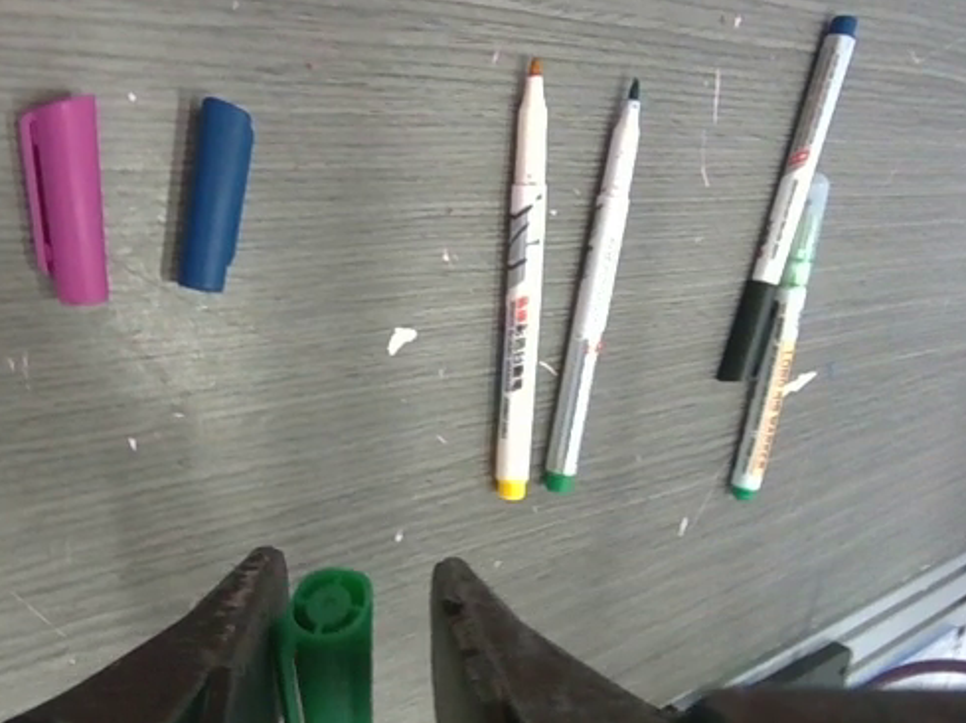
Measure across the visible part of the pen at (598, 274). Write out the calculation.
Actual size ≈ 13.4 cm
Edges: (555, 491), (637, 82)
Apparent size = √((637 - 555)² + (491 - 82)²) = 417 px
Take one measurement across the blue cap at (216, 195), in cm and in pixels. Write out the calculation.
Actual size ≈ 4.1 cm
Edges: (204, 291), (229, 103)
Apparent size = √((229 - 204)² + (291 - 103)²) = 190 px
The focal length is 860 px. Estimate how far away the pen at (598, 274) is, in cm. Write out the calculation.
Distance from the camera = focal length · actual size / apparent size = 860 · 13.4 / 417 = 27.6 cm
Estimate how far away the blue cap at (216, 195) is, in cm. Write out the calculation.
Distance from the camera = focal length · actual size / apparent size = 860 · 4.1 / 190 = 18.6 cm
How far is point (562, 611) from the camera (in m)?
0.331
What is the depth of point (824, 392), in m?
0.402
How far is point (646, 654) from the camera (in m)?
0.379
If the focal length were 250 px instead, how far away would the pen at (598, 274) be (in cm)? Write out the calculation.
Distance from the camera = focal length · actual size / apparent size = 250 · 13.4 / 417 = 8.0 cm
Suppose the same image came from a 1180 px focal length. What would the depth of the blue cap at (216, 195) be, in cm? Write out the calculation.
Distance from the camera = focal length · actual size / apparent size = 1180 · 4.1 / 190 = 25.5 cm
